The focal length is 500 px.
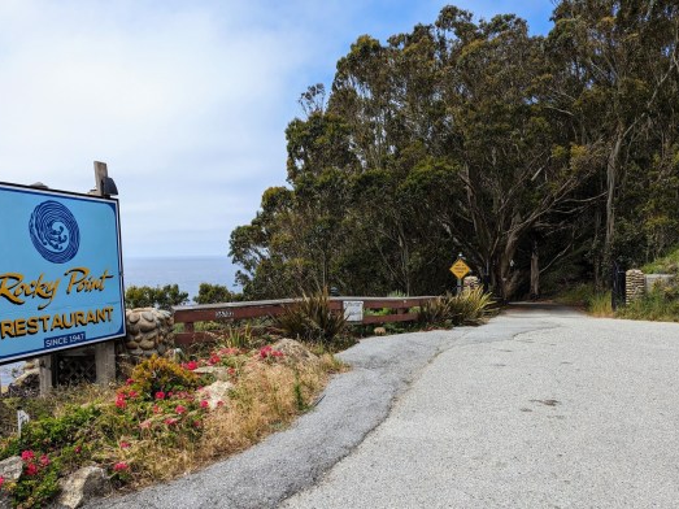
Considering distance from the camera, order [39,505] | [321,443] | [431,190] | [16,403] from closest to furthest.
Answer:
[39,505]
[321,443]
[16,403]
[431,190]

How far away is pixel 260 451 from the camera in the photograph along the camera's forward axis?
4.47 meters

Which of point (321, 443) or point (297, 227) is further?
point (297, 227)

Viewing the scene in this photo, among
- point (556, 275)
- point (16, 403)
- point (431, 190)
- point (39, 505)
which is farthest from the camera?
point (556, 275)

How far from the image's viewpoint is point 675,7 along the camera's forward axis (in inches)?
843

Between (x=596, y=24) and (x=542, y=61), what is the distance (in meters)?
2.99

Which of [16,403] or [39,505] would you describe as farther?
[16,403]

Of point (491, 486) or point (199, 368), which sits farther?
point (199, 368)

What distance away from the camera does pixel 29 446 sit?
13.2 ft

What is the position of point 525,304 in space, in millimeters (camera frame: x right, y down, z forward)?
(9593, 2581, 25933)

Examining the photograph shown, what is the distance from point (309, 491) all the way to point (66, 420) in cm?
226

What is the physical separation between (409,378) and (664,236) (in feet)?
58.7

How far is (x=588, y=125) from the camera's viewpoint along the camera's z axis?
79.2ft

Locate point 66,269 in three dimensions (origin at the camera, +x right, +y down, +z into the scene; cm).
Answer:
(-358, 20, 649)

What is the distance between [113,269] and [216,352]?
1963 millimetres

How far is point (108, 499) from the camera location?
3655 millimetres

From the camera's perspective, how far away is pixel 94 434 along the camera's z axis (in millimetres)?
4378

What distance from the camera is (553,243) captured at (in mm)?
33340

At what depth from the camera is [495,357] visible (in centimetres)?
891

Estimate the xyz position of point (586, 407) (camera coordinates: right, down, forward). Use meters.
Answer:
(2.90, 1.79, 5.91)

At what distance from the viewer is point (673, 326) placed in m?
13.1

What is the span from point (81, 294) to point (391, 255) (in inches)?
767

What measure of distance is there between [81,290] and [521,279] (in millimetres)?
30484
